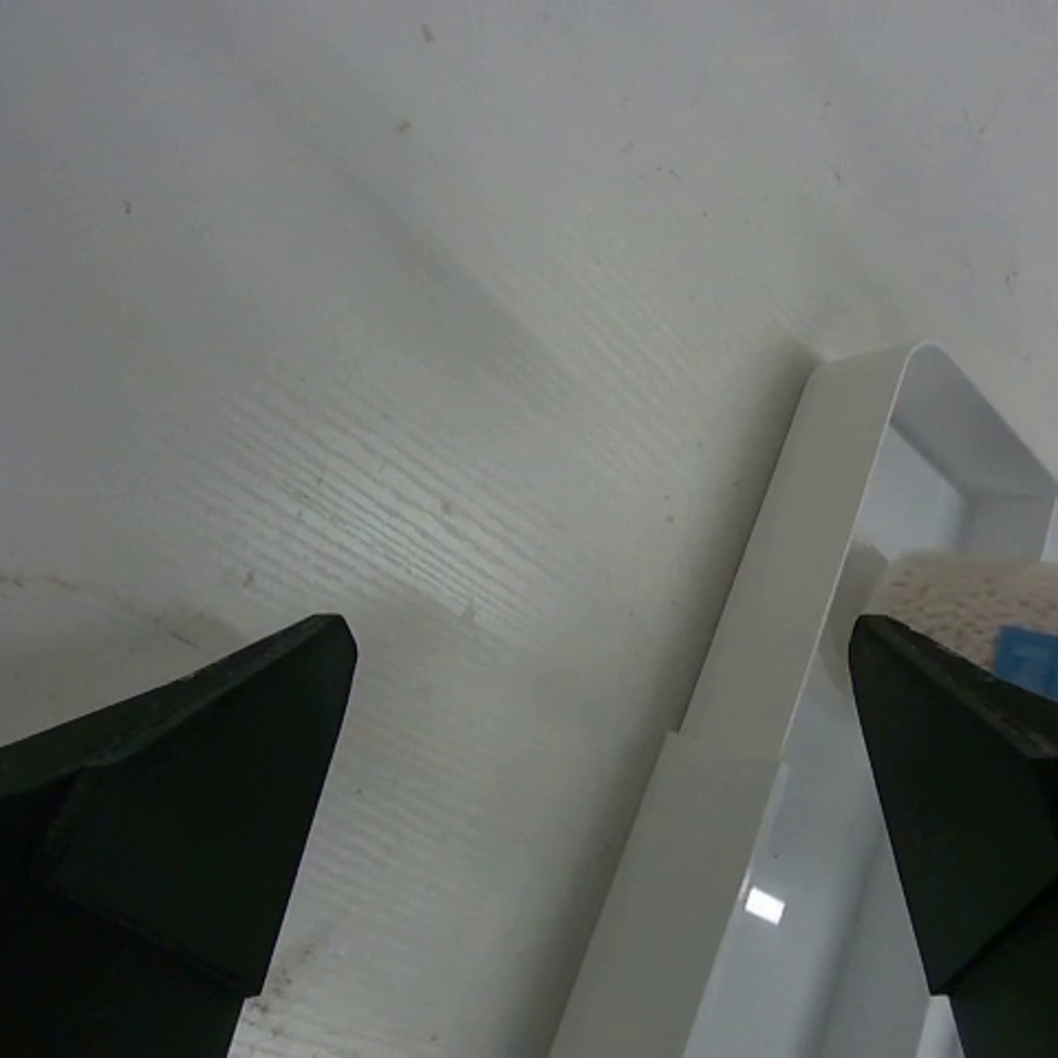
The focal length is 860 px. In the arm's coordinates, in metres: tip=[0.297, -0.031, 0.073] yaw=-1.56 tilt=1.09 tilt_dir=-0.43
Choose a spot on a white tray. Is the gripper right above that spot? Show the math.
White tray: pixel (761, 816)
Spot straight below the gripper: (439, 626)
Gap right in the image ≈ 0.062 m
Gap up in the image ≈ -0.046 m
Image right, in the arm's axes = (cos(yaw), sin(yaw)) = (cos(-1.56), sin(-1.56)) = (0.011, -1.000)
Image up, in the arm's axes = (-sin(yaw), cos(yaw)) = (1.000, 0.011)
Move = gap right · image right + gap up · image up = 0.062 · (0.011, -1.000) + (-0.046) · (1.000, 0.011) = (-0.045, -0.063) m
New position = tip + move = (0.297, -0.031) + (-0.045, -0.063) = (0.252, -0.094) m
Length of the move = √((-0.045)² + (-0.063)²) = 0.077 m
Lined up (within 0.02 m)? 0.077 ≥ 0.02, so no
